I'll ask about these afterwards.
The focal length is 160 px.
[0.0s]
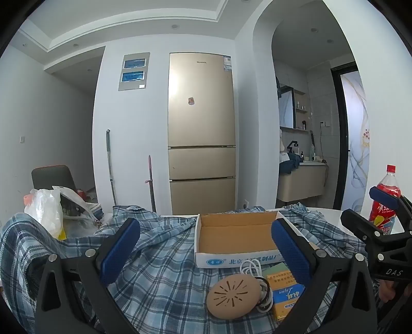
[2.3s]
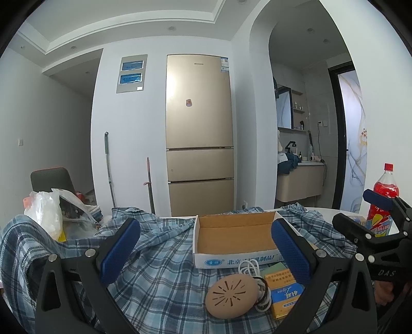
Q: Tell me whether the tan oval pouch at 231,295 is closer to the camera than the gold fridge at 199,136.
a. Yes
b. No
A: a
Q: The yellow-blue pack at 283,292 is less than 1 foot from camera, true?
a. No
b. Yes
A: b
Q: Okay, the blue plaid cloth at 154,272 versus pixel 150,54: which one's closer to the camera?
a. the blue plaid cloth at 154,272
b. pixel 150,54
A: a
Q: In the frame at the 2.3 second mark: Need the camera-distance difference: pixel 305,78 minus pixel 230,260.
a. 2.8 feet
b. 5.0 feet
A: b
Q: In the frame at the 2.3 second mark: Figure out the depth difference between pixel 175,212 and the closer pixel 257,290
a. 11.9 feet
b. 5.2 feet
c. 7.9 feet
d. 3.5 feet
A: d
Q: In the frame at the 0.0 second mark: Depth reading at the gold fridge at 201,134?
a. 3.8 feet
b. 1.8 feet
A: a
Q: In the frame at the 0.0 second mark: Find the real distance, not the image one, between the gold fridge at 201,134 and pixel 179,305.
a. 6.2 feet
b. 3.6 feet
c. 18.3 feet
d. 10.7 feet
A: b
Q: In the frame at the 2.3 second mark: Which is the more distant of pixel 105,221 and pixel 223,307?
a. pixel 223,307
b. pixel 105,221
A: b
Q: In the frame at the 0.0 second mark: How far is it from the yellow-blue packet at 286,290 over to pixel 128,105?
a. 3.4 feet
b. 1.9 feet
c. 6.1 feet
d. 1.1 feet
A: c
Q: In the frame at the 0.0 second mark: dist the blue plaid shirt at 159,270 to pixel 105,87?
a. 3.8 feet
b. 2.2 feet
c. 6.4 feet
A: c
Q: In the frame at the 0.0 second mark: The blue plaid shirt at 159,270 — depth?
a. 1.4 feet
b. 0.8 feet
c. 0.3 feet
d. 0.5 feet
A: b
